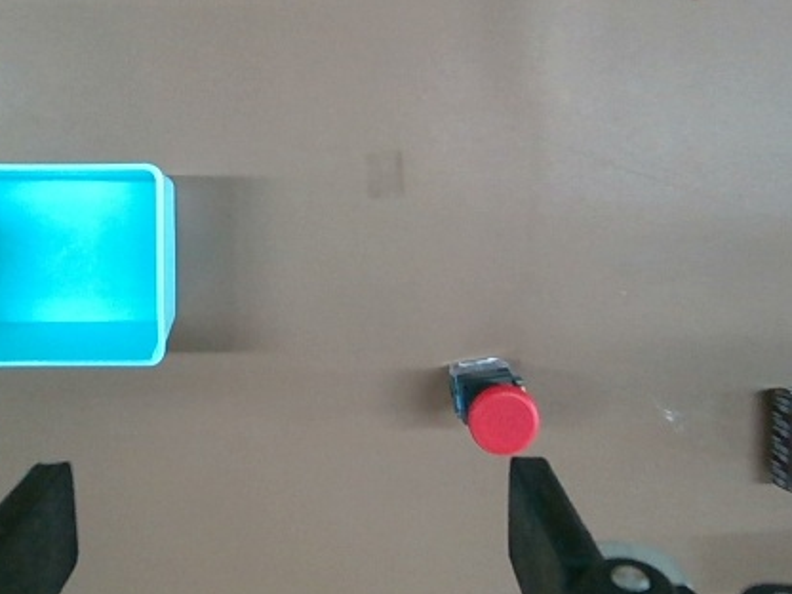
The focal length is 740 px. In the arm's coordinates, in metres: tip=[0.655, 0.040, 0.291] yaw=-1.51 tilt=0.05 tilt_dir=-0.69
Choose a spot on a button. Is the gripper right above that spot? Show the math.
Button: at (497, 412)
Spot straight below the gripper: (312, 272)
Error right in the image ~ 0.101 m
Error up in the image ~ -0.068 m
Image right, in the arm's axes = (cos(yaw), sin(yaw)) = (cos(-1.51), sin(-1.51)) = (0.061, -0.998)
Image up, in the arm's axes = (-sin(yaw), cos(yaw)) = (0.998, 0.061)
Move = error right * image right + error up * image up = 0.101 * (0.061, -0.998) + (-0.068) * (0.998, 0.061) = (-0.062, -0.105) m
New position = tip + move = (0.655, 0.040) + (-0.062, -0.105) = (0.593, -0.065) m
Length of the move = sqrt((-0.062)**2 + (-0.105)**2) = 0.122 m
Lined up (within 0.02 m)? 0.122 >= 0.02, so no
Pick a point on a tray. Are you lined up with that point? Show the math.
Tray: at (31, 265)
Spot straight below the gripper: (312, 272)
Error right in the image ~ -0.174 m
Error up in the image ~ 0.009 m
Image right, in the arm's axes = (cos(yaw), sin(yaw)) = (cos(-1.51), sin(-1.51)) = (0.061, -0.998)
Image up, in the arm's axes = (-sin(yaw), cos(yaw)) = (0.998, 0.061)
Move = error right * image right + error up * image up = -0.174 * (0.061, -0.998) + 0.009 * (0.998, 0.061) = (-0.002, 0.174) m
New position = tip + move = (0.655, 0.040) + (-0.002, 0.174) = (0.653, 0.214) m
Length of the move = sqrt((-0.002)**2 + 0.174**2) = 0.174 m
Lined up (within 0.02 m)? 0.174 >= 0.02, so no
